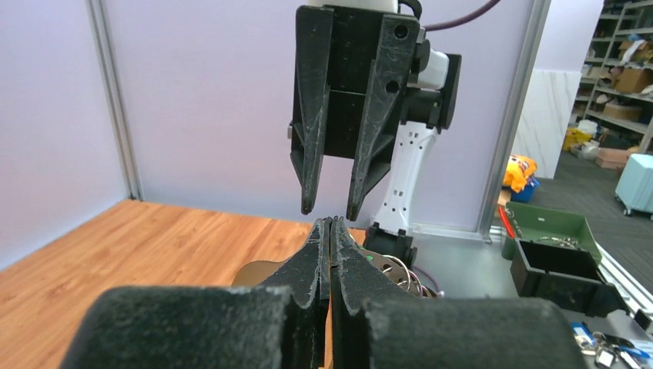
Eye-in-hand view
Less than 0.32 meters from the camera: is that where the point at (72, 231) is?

No.

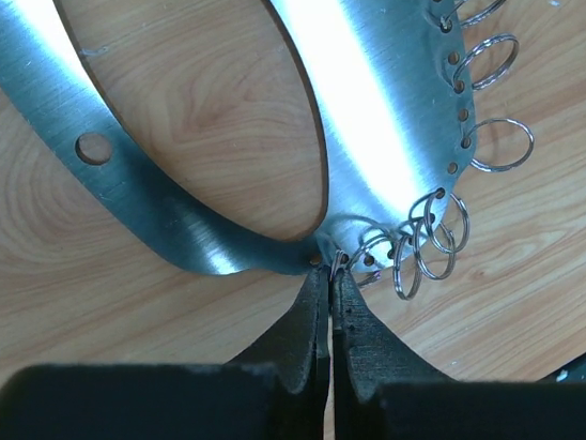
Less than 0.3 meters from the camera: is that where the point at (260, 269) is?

Yes.

